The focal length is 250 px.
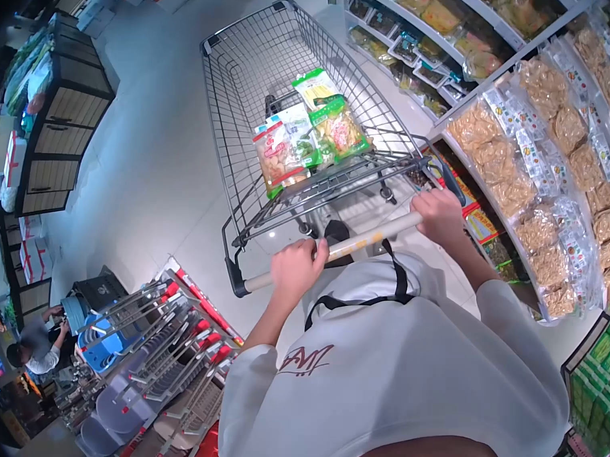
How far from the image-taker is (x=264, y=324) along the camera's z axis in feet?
1.41

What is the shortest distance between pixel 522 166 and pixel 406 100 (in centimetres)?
101.5

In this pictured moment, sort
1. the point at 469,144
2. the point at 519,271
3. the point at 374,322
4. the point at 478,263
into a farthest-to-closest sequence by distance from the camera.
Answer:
the point at 519,271
the point at 469,144
the point at 478,263
the point at 374,322

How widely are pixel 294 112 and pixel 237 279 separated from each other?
645mm

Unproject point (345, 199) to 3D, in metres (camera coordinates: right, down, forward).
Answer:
(0.226, -0.159, 1.346)

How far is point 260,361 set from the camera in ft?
1.13

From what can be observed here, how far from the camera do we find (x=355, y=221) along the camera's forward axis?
1.44 meters

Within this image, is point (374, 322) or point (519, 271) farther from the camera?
point (519, 271)

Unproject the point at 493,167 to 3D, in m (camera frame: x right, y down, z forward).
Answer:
(0.469, -0.160, 0.471)

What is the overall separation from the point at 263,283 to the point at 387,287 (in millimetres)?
247

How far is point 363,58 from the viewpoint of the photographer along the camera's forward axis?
4.016ft

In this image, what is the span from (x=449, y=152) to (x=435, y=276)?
512 mm

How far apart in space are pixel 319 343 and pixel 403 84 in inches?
55.00

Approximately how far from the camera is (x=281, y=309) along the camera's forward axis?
0.43 metres

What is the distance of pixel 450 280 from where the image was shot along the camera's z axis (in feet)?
3.96

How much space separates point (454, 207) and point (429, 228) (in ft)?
0.20

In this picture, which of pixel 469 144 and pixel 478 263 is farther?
pixel 469 144

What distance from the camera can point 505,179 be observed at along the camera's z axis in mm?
467

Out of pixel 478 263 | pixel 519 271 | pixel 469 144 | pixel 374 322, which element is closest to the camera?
pixel 374 322

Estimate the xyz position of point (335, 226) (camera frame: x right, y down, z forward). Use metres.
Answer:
(0.152, -0.008, 1.236)

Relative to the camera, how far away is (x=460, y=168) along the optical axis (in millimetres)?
760

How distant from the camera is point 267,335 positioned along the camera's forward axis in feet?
1.38
